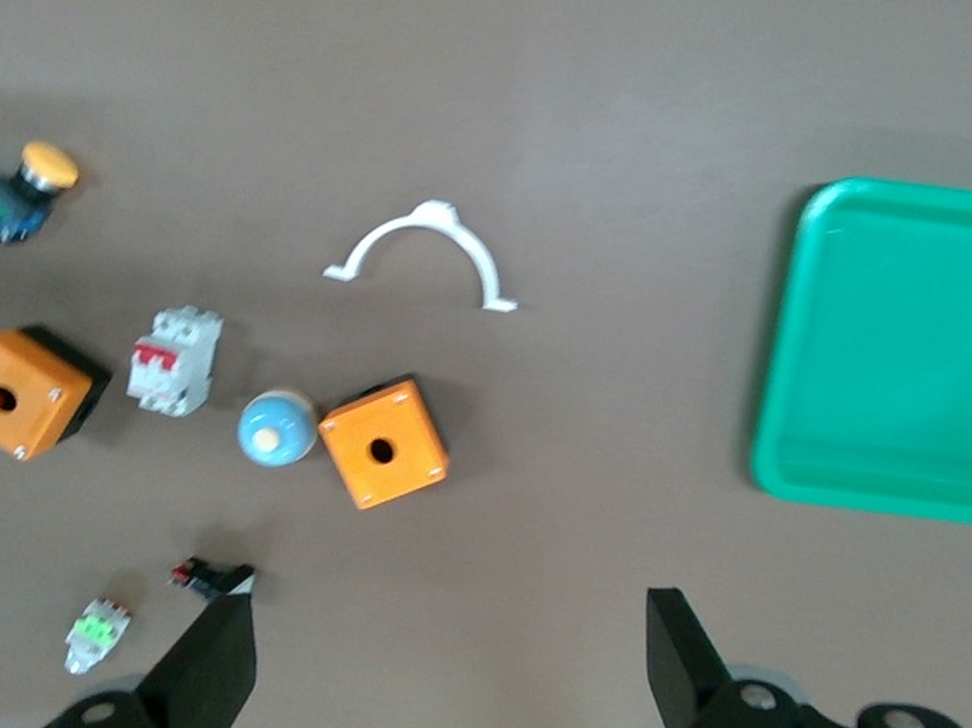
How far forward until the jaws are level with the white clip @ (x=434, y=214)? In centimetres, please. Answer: around 37.8 cm
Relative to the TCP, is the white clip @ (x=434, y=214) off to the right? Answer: no
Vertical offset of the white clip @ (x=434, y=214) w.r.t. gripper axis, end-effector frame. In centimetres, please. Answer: 13.1 cm up
